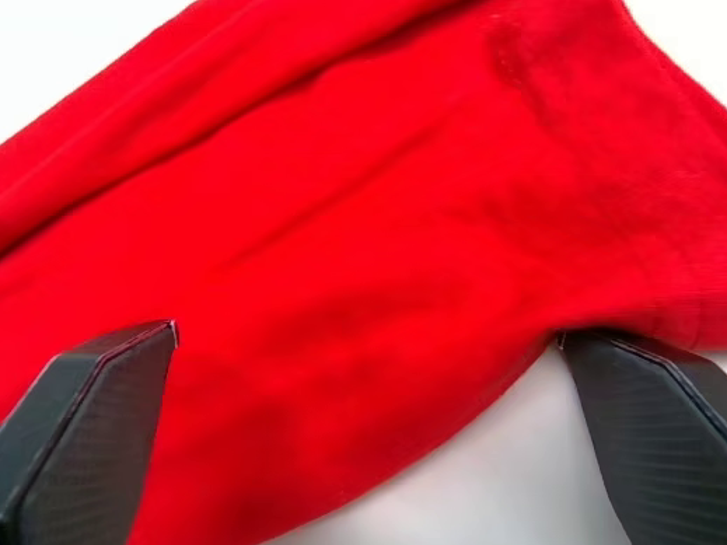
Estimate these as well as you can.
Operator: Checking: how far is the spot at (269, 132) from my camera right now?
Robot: 13.4 cm.
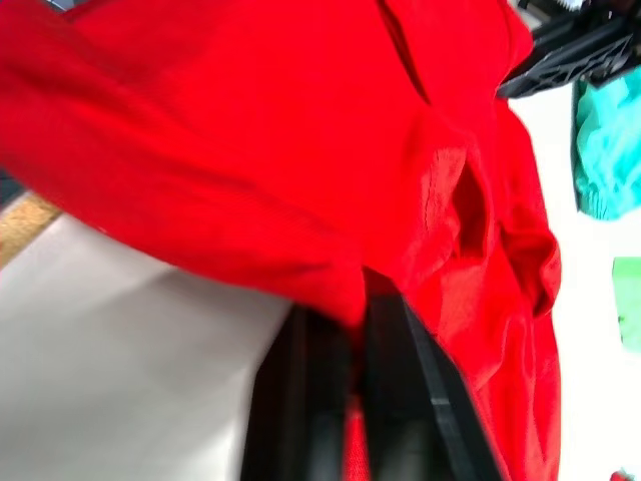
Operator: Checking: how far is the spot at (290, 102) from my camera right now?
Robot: 10.1 cm.
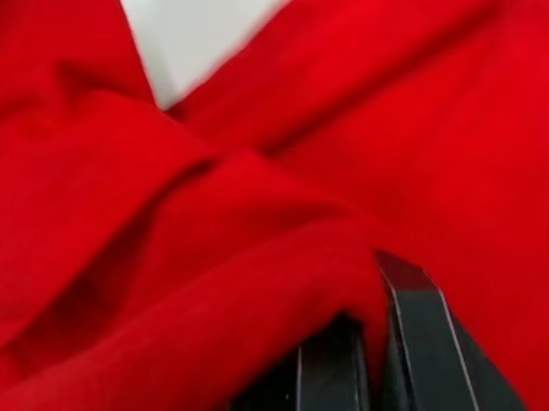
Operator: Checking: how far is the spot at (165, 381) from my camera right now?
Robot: 6.3 cm.
